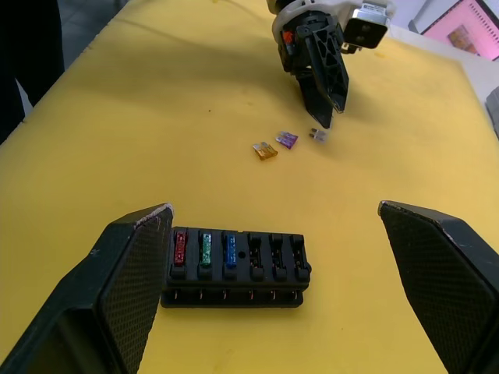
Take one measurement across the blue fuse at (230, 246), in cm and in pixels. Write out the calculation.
Real span ≈ 2.1 cm
Edges: (230, 234), (230, 268)
Span in the image = 268 − 234 = 34 px
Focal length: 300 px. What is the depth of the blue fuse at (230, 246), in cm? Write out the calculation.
Distance from the camera = focal length × real span / span in the image = 300 × 2.1 / 34 = 18.5 cm
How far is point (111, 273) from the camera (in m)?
0.06
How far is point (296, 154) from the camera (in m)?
0.29
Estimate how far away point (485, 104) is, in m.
0.52
